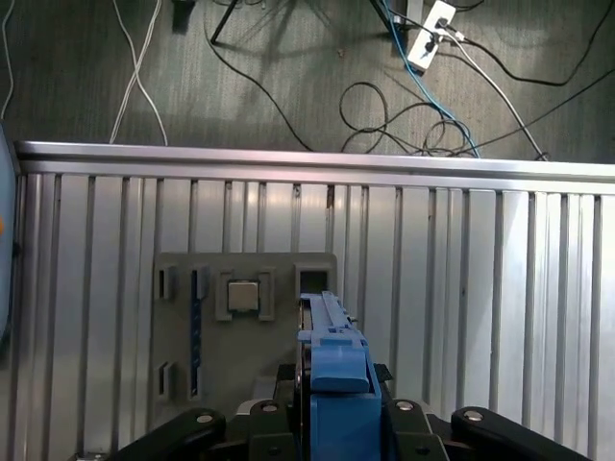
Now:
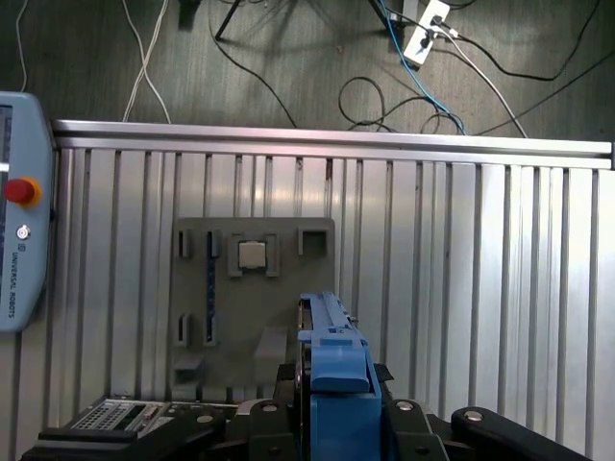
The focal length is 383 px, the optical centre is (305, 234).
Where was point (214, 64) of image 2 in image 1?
[210, 69]
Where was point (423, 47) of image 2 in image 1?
[428, 51]
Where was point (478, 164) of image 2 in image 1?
[498, 191]
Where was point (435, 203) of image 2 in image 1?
[450, 235]
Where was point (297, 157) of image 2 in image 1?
[294, 184]
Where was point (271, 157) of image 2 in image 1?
[265, 183]
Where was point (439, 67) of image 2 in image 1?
[445, 72]
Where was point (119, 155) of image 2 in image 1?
[93, 181]
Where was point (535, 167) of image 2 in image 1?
[562, 194]
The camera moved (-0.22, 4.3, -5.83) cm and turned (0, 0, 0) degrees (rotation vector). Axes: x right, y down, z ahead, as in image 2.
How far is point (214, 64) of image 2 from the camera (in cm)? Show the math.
Match in image 1: (210, 69)
Lens distortion: small
Without the rotation = (210, 69) rotated by (0, 0, 0) degrees = (210, 69)
Shift in y = 69 - 64 = 5 px, too small to triangulate
Depth ≈ 135.0 cm
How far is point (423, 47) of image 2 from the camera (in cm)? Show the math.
Match in image 1: (428, 51)
Lens distortion: small
Without the rotation = (428, 51) rotated by (0, 0, 0) degrees = (428, 51)
Shift in x = 428 - 423 = 5 px, too small to triangulate
Depth ≈ 134.2 cm
